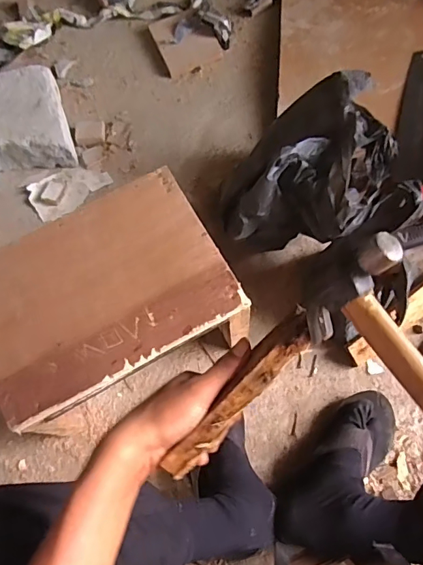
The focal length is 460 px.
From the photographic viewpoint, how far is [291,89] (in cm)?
90.8

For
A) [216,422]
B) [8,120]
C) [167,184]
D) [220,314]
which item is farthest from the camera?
[8,120]

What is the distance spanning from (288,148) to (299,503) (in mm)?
478

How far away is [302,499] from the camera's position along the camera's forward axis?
23.84 inches

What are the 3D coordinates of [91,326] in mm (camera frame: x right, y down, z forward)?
(-149, 57, 579)

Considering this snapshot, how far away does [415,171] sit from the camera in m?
0.84

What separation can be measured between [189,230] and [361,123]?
0.27 m

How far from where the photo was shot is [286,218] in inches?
26.44

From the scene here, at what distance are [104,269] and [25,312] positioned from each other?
111 millimetres

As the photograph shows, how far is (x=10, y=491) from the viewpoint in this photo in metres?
0.43

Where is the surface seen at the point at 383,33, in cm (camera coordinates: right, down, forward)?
(34.3, -48.7, 96.6)

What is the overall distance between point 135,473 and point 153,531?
0.18 m

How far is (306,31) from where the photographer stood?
97.0 centimetres

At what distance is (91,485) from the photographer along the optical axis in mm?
333

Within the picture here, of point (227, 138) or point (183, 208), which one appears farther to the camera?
point (227, 138)

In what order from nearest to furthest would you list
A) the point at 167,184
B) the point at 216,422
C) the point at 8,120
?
1. the point at 216,422
2. the point at 167,184
3. the point at 8,120

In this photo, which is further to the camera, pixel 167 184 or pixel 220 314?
pixel 167 184

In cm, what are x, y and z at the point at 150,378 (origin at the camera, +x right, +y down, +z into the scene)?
(-10.2, 16.3, 76.8)

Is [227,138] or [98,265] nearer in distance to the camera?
[98,265]

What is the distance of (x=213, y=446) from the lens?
372 millimetres

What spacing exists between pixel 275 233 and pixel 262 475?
1.231 ft

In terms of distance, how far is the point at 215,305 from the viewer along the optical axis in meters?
0.57

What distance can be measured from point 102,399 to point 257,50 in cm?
75.0
